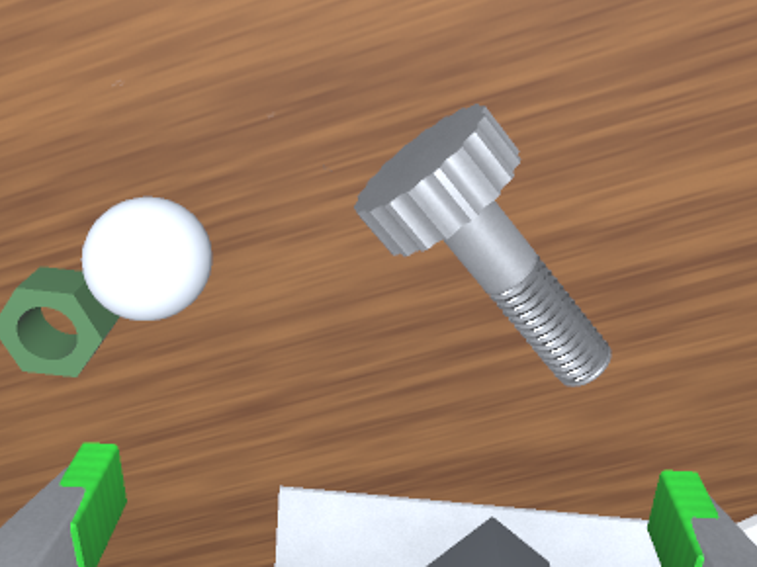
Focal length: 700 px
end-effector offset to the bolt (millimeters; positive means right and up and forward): [23, 20, 53]
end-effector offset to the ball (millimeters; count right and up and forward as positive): [-57, 18, 50]
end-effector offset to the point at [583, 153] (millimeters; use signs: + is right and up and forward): [49, 34, 81]
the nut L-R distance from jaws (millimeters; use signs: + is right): -99
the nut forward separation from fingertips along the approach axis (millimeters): 70
